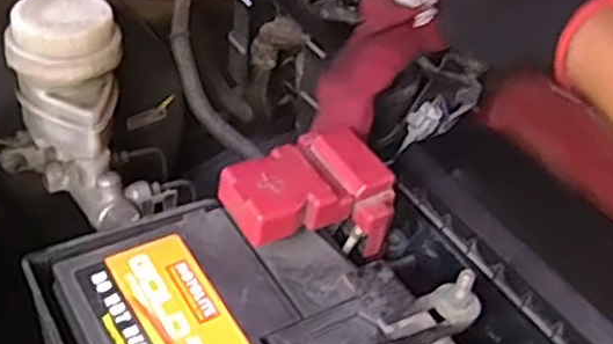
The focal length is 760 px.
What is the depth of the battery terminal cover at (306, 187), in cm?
46.6
